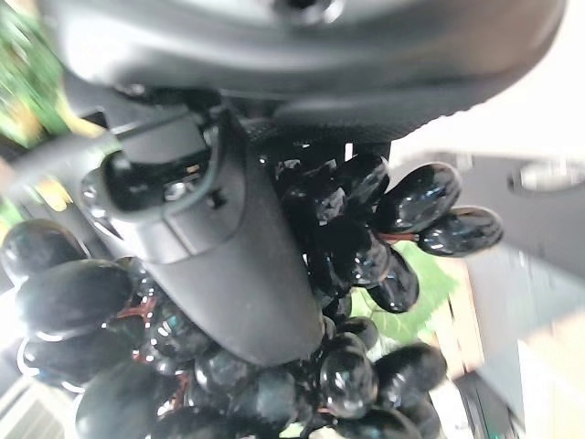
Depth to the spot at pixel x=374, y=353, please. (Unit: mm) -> 108 millimetres
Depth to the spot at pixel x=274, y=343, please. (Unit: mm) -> 76 millimetres
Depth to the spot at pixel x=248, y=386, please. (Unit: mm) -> 81 millimetres
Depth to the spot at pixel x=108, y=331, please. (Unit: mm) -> 86 millimetres
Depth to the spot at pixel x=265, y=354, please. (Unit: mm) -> 77 millimetres
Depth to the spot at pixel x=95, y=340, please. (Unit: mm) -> 84 millimetres
